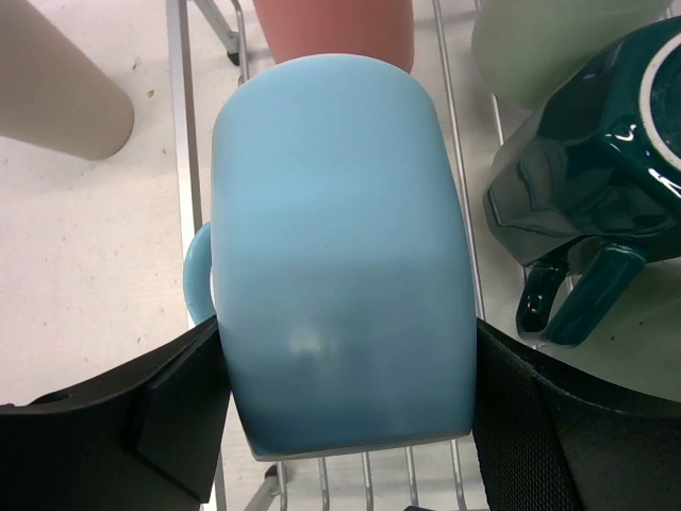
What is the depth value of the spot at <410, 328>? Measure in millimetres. 96 mm.
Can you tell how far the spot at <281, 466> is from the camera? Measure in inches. 10.5 in.
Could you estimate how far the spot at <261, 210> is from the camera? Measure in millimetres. 101 mm.
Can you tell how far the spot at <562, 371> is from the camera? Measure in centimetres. 8.8 cm.
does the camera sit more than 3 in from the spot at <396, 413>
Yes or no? Yes.
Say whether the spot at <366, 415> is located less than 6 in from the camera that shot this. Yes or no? Yes.
